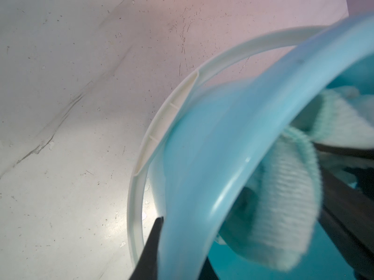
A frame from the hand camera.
Q1. Please report how much more distance separates the camera from the point at column 96, row 242 than from the point at column 158, row 220. Reply in plain English.
A1. In this image, the point at column 96, row 242 is behind the point at column 158, row 220 by roughly 14.8 centimeters.

Q2. Estimate how far from the lens the point at column 14, row 262 is. Reply in plain English.
A2. Along the camera's viewing axis, the point at column 14, row 262 is 19.2 centimeters out.

Q3. Report the point-to-point distance between the point at column 71, row 105 and the point at column 14, row 262. Reply in plain English.
A3. A straight line from the point at column 71, row 105 to the point at column 14, row 262 would be 20.8 centimeters long.

Q4. The point at column 150, row 32 — depth? Reply in plain English.
A4. Relative to the camera, the point at column 150, row 32 sits at a depth of 24.8 centimeters.

